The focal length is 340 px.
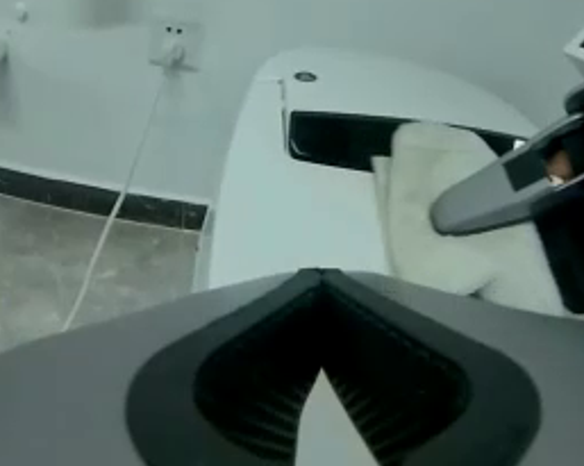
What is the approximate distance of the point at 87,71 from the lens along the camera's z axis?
49.6 centimetres

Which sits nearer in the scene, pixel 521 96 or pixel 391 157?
pixel 391 157

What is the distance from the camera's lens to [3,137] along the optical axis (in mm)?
606

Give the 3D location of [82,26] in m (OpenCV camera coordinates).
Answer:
(-0.346, -0.302, 0.433)

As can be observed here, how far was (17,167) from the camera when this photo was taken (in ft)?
2.193

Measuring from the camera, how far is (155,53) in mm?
471

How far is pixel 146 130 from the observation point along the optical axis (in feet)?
1.938

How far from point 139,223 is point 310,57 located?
60.5cm

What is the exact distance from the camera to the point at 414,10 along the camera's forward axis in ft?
1.385

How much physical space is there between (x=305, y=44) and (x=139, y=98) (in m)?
0.305

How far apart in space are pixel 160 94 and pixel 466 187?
52.1 centimetres

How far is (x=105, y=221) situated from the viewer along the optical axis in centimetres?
76.0

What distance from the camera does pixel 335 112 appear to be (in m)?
0.254

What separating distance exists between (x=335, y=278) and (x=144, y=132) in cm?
58.7

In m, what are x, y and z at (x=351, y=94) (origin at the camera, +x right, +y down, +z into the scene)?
(0.051, -0.117, 0.275)

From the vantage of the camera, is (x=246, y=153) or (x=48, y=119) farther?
(x=48, y=119)

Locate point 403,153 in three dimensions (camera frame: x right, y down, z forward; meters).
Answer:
(0.077, -0.052, 0.225)

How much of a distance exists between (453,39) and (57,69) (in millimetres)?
689

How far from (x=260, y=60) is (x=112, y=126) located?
31.4cm

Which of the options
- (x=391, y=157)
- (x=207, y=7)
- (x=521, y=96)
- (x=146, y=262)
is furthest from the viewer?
(x=146, y=262)

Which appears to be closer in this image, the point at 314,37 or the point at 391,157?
the point at 391,157

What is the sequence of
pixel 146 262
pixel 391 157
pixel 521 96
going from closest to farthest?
pixel 391 157
pixel 521 96
pixel 146 262

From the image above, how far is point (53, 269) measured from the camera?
26.11 inches
